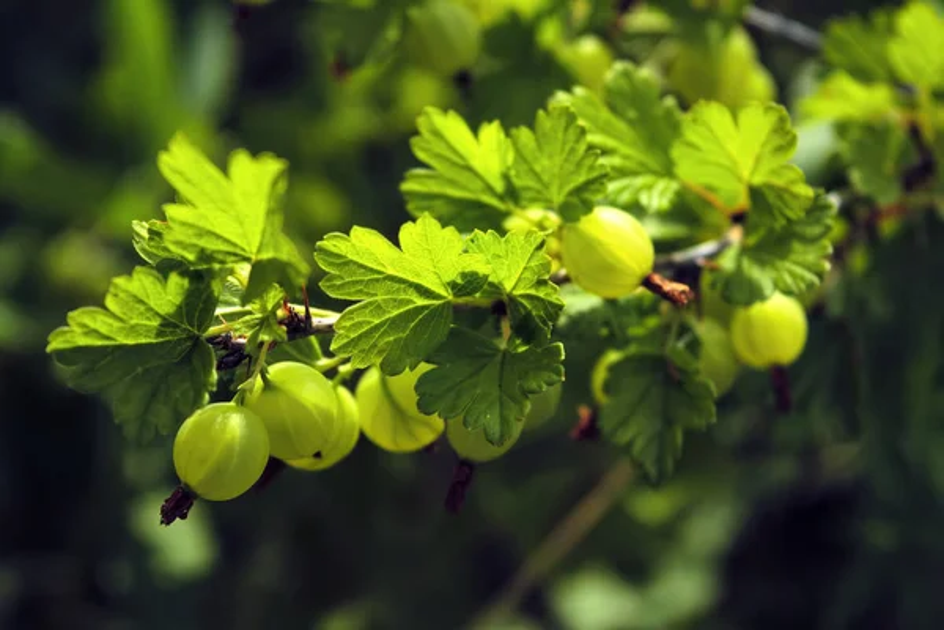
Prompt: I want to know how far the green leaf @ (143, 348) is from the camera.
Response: Approximately 253 mm.

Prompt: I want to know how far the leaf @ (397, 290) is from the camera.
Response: Approximately 251 mm.

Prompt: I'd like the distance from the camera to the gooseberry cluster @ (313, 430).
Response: Approximately 248 mm.

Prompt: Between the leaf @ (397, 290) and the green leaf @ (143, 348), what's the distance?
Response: Approximately 41 mm.

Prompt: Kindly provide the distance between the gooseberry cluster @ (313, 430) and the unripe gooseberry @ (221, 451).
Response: Approximately 15 mm.

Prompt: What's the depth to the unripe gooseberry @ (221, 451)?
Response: Approximately 240 mm.

